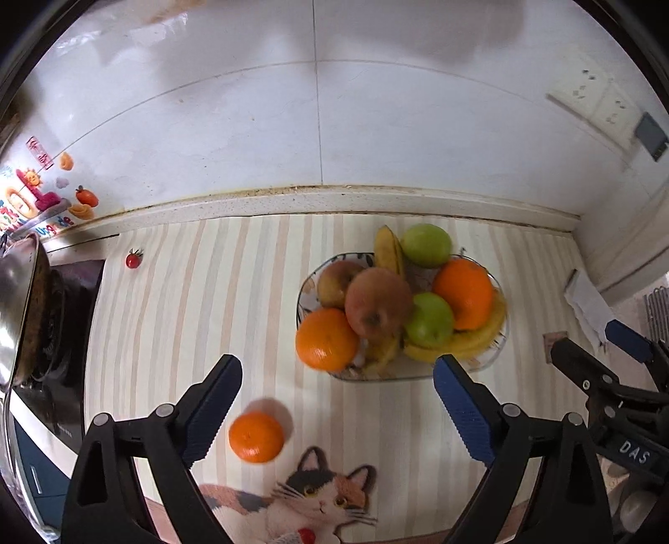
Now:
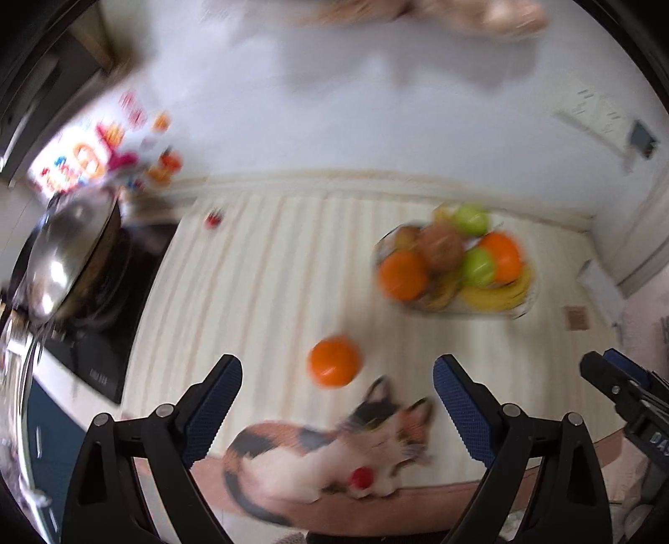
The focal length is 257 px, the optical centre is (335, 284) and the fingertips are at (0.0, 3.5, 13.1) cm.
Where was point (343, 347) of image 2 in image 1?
[264, 422]
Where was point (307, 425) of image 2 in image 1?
[242, 491]
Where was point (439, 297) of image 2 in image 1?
[378, 359]
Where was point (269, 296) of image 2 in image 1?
[189, 356]
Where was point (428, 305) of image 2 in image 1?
[363, 372]
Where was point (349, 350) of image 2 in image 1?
[272, 424]
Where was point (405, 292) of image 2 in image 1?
[332, 362]
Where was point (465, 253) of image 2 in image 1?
[415, 298]
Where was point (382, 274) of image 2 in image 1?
[298, 342]
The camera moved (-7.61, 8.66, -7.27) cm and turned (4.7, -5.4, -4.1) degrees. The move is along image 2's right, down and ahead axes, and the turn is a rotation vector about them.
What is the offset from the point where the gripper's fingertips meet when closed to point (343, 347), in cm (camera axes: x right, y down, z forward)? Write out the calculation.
Match in image 1: (264, 422)
Lens distortion: too large to triangulate
Depth by eye ≈ 29.3 cm
Right of the camera ≈ 0.8 cm
Down from the camera ≈ 7.3 cm
Offset = (right, down, depth) − fingertips = (0.8, 7.3, 29.3) − (0.0, 3.5, 13.1) = (0.8, 3.8, 16.2) cm
Between the fingers? no
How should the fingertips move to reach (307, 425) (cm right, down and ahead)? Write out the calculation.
Match in image 1: (242, 491)
Lens distortion: too large to triangulate
Depth by eye ≈ 29.0 cm
Right of the camera ≈ -3.7 cm
Down from the camera ≈ 17.9 cm
Offset = (right, down, depth) − fingertips = (-3.7, 17.9, 29.0) − (0.0, 3.5, 13.1) = (-3.7, 14.4, 15.9) cm
Between the fingers? no
